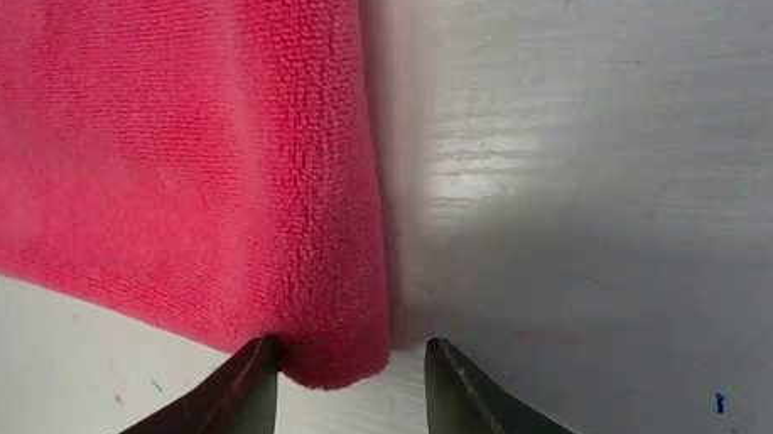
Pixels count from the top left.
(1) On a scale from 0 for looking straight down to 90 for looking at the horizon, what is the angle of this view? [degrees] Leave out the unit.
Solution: 38
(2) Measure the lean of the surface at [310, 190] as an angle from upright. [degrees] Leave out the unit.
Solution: 68
